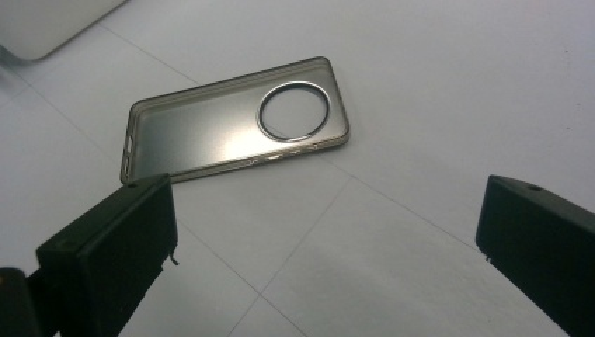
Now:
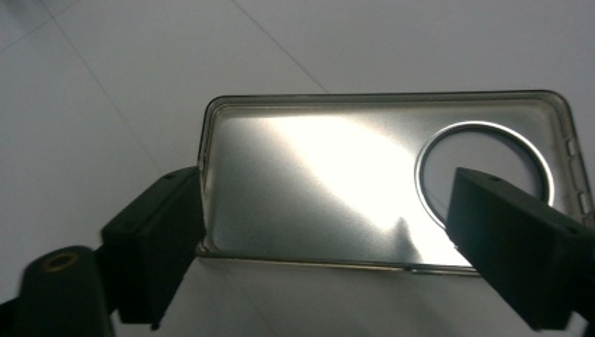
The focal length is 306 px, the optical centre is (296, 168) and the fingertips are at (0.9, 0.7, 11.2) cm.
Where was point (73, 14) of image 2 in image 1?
[43, 81]
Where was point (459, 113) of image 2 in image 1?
[278, 80]
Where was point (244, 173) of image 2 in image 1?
[158, 140]
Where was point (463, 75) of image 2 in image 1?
[281, 61]
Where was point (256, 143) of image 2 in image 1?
[163, 123]
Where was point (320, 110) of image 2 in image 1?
[198, 96]
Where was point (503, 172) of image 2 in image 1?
[310, 107]
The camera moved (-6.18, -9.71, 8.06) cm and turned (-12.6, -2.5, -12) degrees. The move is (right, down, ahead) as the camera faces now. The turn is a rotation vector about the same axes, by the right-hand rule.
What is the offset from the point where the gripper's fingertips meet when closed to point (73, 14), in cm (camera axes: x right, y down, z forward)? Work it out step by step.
In image 1: (43, 81)
Lens distortion: small
Corrected for the turn = (43, 81) rotated by (12.6, 2.5, 12) degrees = (70, -49)
Parallax in y = -49 − 14 = -63 px
Pixels from centre = -49 − 168 = -217 px
Depth = (focal length × move down − pixels from centre × move ahead) / parallax = (306 × (-9.71) − (-217) × 8.06) / (-63) = (-2971.26 − (-1749.02)) / (-63) = -1222.24 / (-63) = 19.4 cm
Right of the camera ≈ -14.3 cm
Down from the camera ≈ -9.8 cm
Offset = (right, down, depth) − fingertips = (-14.3, -9.8, 19.4) − (0.9, 0.7, 11.2) = (-15.2, -10.5, 8.2) cm
Is that point where the fingertips would close? no
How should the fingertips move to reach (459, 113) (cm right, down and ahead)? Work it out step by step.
In image 1: (278, 80)
Lens distortion: small
Corrected for the turn = (278, 80) rotated by (12.6, 2.5, 12) degrees = (318, 1)
Parallax in x = 318 − 459 = -141 px
Pixels from centre = 318 − 296 = 22 px
Depth = (focal length × move right − pixels from centre × move ahead) / parallax = (306 × (-6.18) − 22 × 8.06) / (-141) = (-1891.08 − 177.32) / (-141) = -2068.4 / (-141) = 14.7 cm
Right of the camera = (x − centre x) × depth / focal length = (459 − 296) × 14.7 / 306 = 7.8 cm
Down from the camera = (y − centre y) × depth / focal length = (113 − 168) × 14.7 / 306 = -2.6 cm
Offset = (right, down, depth) − fingertips = (7.8, -2.6, 14.7) − (0.9, 0.7, 11.2) = (6.9, -3.3, 3.5) cm
Is that point where the fingertips would close? no
